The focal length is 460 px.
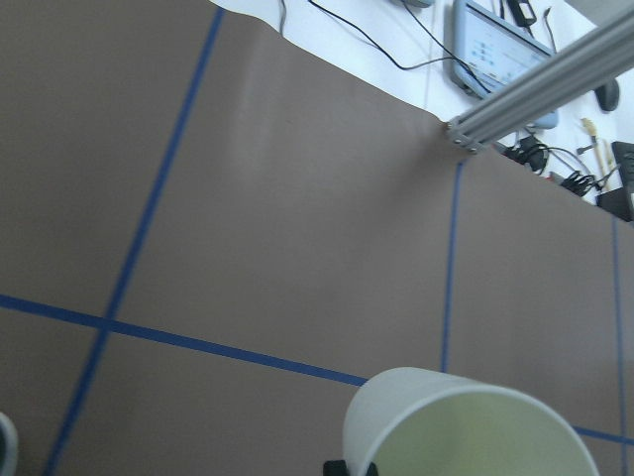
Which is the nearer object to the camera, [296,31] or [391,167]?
[391,167]

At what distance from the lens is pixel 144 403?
0.41 m

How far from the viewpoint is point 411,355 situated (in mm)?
567

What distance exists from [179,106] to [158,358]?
0.27 m

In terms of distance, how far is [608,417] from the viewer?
724mm

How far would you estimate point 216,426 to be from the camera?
435 millimetres

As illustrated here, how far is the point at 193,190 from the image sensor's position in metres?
0.48

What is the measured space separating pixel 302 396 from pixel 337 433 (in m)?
0.06

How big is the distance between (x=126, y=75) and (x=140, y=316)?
25.1cm

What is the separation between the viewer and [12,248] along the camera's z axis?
1.287 ft

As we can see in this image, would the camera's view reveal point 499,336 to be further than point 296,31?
No

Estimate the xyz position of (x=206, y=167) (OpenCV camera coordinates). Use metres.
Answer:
(-0.120, -0.080, 0.498)

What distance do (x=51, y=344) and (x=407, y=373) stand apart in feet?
1.01

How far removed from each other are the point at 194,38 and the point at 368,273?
0.34m

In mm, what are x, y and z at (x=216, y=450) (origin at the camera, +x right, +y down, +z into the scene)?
(-94, 196, 430)

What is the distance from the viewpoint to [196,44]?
532 millimetres

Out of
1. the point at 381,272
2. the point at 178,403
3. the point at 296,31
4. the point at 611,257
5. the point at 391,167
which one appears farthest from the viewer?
the point at 611,257

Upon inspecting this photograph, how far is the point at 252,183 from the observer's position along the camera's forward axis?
520mm

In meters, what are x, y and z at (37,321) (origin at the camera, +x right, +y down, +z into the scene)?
(-0.236, 0.068, 0.387)

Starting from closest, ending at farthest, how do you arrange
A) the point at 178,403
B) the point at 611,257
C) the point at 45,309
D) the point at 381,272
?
1. the point at 45,309
2. the point at 178,403
3. the point at 381,272
4. the point at 611,257

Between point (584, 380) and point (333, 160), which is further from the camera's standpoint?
point (584, 380)

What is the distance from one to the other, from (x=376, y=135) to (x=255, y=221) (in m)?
0.23

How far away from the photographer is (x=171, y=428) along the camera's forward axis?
0.42 m
